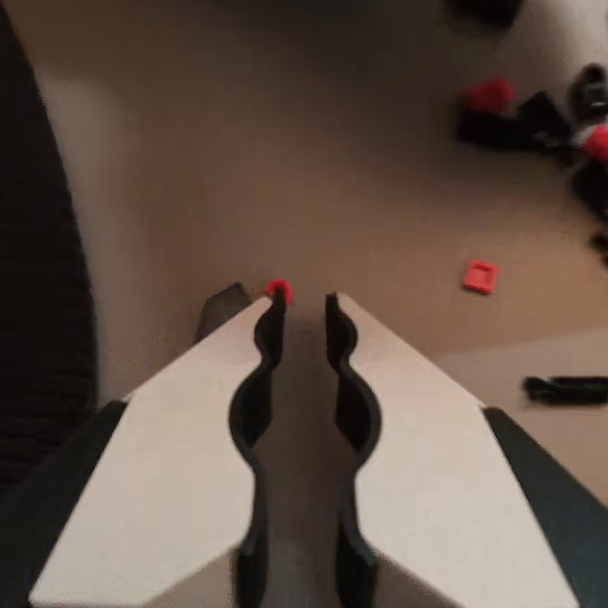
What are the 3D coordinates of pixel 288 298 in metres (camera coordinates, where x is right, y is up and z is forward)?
(-0.005, 0.000, 0.166)

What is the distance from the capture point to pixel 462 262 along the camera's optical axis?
16.2 cm

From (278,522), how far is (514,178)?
12.2 cm

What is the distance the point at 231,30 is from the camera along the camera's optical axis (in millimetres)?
185

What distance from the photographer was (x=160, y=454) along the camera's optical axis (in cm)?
8.3

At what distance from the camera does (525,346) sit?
15.6 cm

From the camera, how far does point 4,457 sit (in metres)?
0.144

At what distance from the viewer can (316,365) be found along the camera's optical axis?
0.535 ft

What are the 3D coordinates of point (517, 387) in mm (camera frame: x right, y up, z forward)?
(60, -25, 154)

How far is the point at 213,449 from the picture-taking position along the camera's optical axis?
0.084 m

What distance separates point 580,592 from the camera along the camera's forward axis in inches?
2.46

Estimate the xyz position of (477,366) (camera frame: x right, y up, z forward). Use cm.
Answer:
(5.0, -1.9, 15.7)

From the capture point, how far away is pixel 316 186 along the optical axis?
17.3 centimetres
